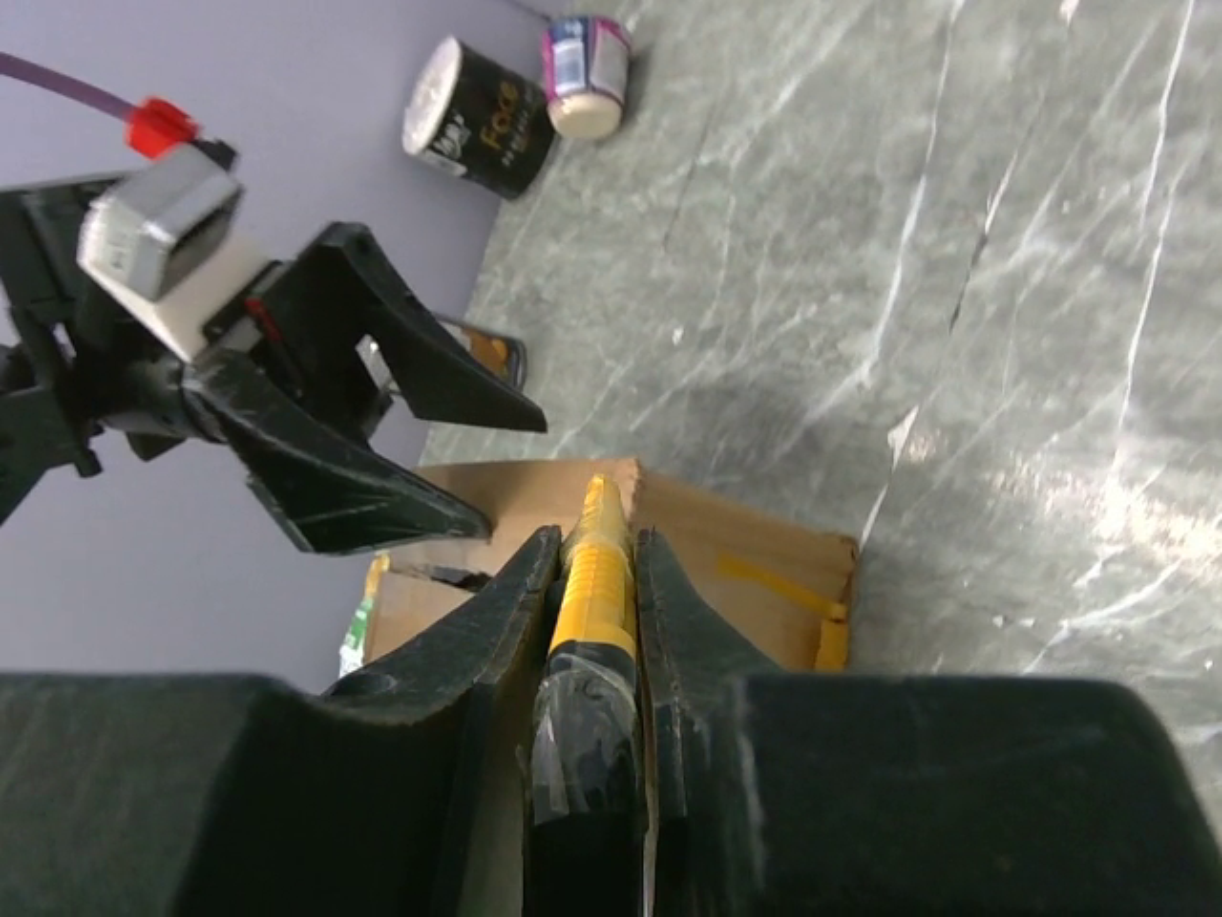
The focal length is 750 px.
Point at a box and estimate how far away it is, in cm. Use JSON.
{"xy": [764, 556], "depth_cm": 32.2}
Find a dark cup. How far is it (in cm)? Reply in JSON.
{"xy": [480, 119], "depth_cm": 61.4}
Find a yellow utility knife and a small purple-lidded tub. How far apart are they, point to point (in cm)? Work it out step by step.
Yellow utility knife: at (598, 556), depth ≈ 12.3 cm
Small purple-lidded tub: at (589, 52), depth ≈ 54.0 cm
Offset across the image ≈ 30.9 cm
Depth offset = 54.0 − 12.3 = 41.7 cm
Distance = √(offset across the image² + depth offset²) = √(30.9² + 41.7²) = 51.9 cm
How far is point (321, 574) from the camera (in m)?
0.768
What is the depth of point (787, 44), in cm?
44.9
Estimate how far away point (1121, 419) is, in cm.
27.1
